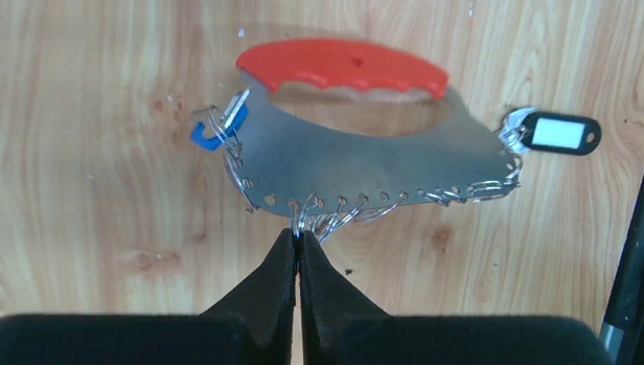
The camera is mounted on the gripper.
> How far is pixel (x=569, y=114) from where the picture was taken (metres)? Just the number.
0.257
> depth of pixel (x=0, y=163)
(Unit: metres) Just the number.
0.237
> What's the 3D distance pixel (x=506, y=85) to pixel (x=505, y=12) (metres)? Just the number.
0.038
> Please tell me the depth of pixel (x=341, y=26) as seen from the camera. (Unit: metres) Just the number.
0.233
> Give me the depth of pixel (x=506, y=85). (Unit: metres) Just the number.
0.249
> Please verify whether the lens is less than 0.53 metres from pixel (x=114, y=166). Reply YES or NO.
YES
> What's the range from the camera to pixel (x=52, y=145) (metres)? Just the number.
0.237
